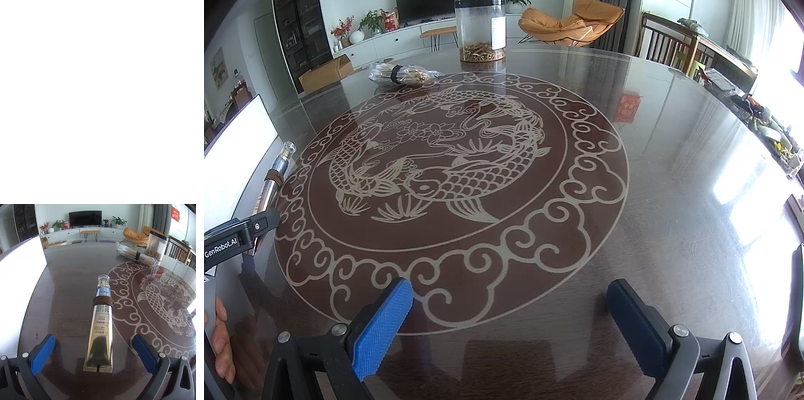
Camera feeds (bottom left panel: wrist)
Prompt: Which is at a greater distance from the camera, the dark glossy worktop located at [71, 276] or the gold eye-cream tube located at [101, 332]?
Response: the dark glossy worktop

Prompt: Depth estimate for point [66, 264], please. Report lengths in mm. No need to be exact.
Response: 234 millimetres

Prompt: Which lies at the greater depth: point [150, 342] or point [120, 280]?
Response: point [120, 280]

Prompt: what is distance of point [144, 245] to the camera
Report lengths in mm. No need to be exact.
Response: 1420 millimetres

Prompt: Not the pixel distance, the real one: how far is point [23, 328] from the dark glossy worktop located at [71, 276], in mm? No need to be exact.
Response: 145 millimetres

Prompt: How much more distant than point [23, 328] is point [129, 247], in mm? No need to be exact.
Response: 147 millimetres

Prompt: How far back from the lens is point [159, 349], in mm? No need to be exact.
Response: 102 millimetres

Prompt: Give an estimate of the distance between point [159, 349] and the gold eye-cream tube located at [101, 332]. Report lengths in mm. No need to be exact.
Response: 94 millimetres

